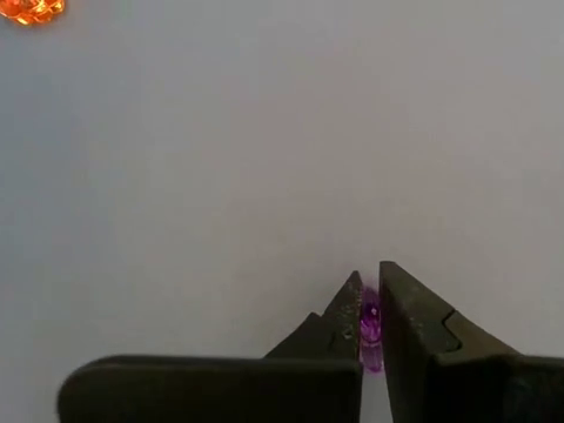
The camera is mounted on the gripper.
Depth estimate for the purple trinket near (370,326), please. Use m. Its depth is about 0.092 m.
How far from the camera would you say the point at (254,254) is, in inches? 4.4 in from the camera.
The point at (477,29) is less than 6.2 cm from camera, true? no
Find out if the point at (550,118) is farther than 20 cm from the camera no
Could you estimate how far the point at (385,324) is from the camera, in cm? It's roughly 8.1 cm from the lens.
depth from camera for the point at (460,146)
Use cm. 12.5 cm from the camera.
